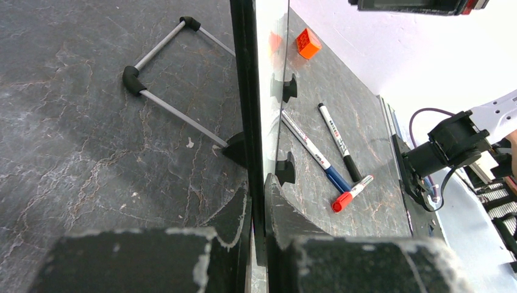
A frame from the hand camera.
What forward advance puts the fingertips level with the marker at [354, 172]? 0.133 metres.
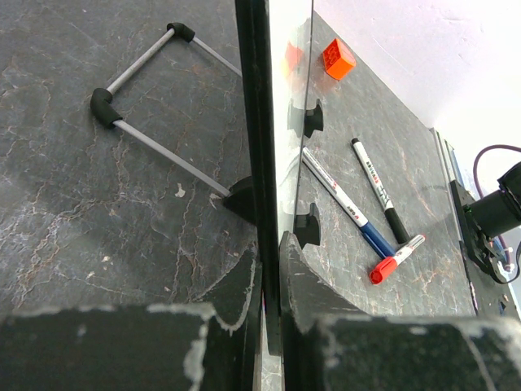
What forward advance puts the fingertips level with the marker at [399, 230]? 0.133 metres.
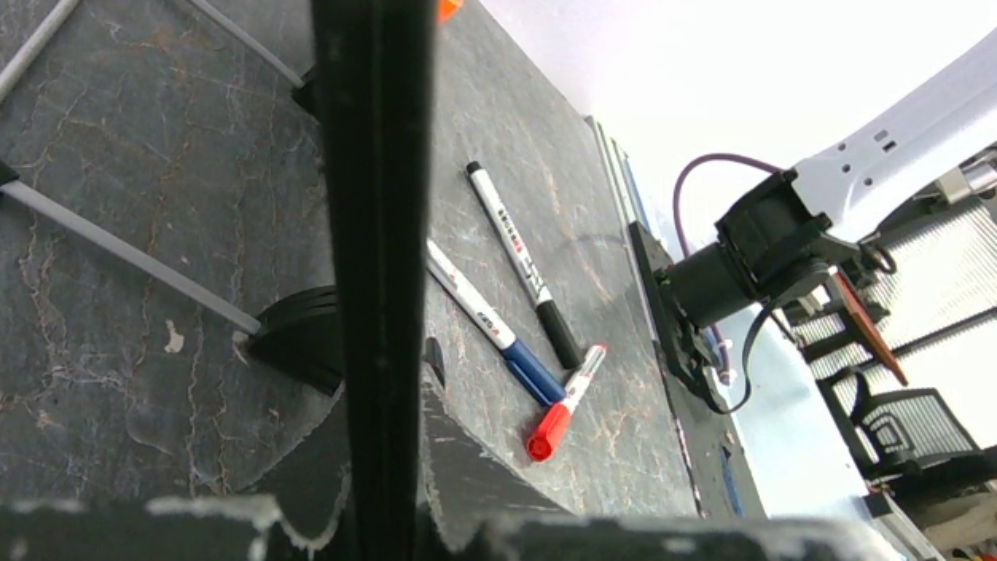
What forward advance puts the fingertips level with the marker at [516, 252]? 0.199 metres.
